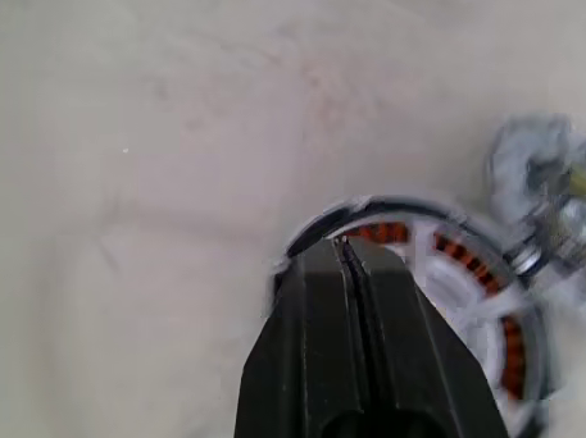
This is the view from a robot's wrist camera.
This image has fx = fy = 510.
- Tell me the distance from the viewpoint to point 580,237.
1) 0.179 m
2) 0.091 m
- 1) 0.179 m
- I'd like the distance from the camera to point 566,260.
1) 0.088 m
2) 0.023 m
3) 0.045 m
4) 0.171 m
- 4) 0.171 m
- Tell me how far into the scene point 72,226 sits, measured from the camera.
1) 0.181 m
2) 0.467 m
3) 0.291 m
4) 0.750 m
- 1) 0.181 m
